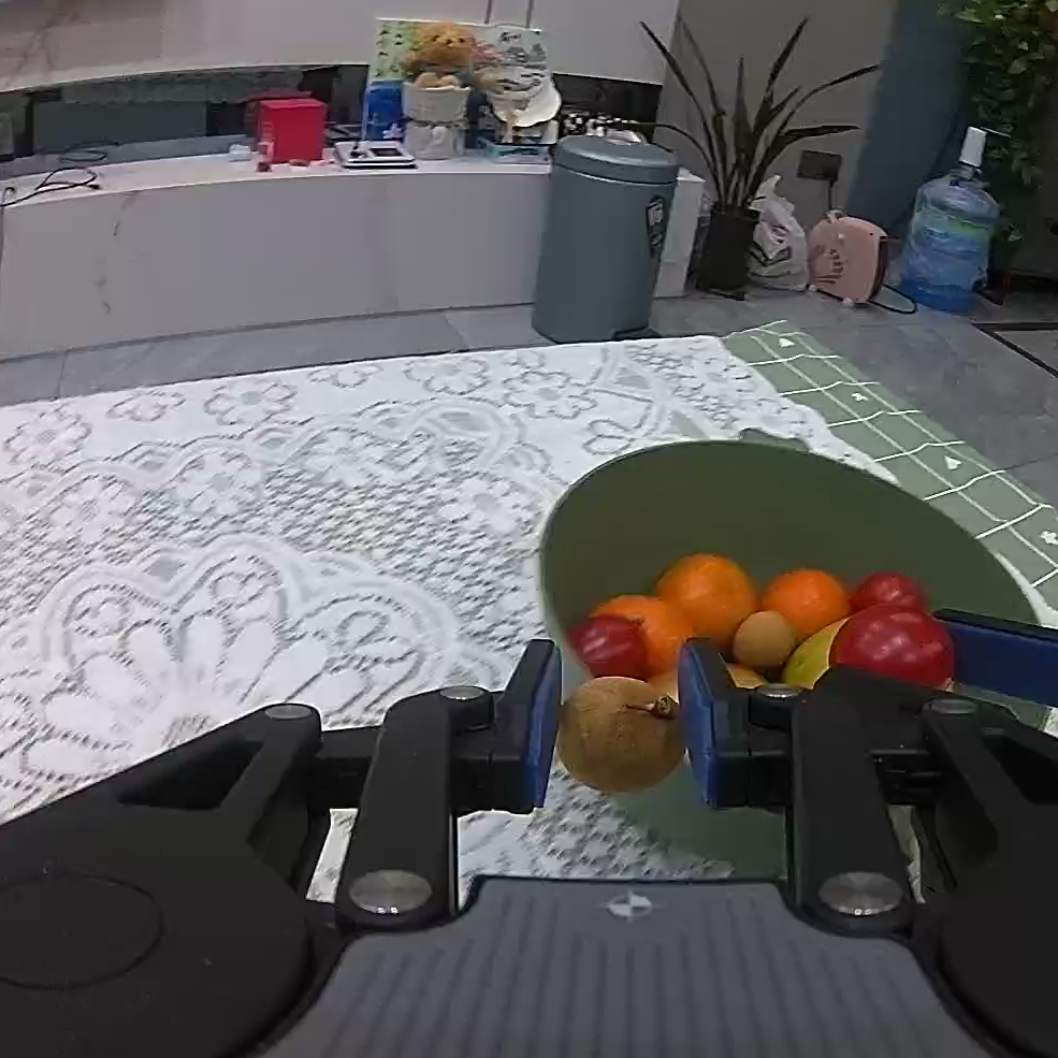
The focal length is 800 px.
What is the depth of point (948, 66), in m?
2.23
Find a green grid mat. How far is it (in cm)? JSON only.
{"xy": [894, 418], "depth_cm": 60.7}
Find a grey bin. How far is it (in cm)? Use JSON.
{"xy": [604, 241], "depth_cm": 149.1}
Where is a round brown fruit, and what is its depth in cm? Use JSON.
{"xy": [620, 735], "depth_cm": 14.5}
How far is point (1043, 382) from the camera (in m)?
1.97
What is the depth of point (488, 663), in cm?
32.7
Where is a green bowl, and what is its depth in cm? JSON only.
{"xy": [840, 493], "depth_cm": 35.8}
